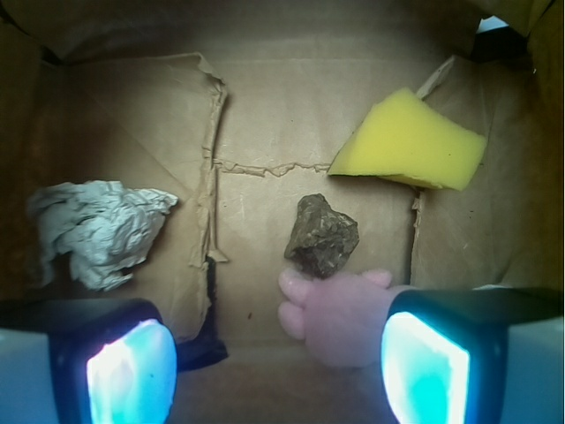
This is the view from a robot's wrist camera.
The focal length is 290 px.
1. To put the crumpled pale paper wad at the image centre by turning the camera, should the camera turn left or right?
left
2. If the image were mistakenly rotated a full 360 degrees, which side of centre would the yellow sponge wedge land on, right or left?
right
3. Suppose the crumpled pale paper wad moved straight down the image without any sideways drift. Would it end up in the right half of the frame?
no
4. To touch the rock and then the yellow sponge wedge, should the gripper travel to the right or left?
right
